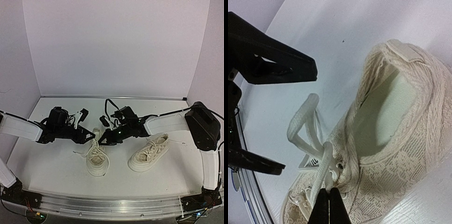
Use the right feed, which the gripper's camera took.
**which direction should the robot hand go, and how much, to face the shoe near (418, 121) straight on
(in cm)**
Right by 4 cm; up by 6 cm

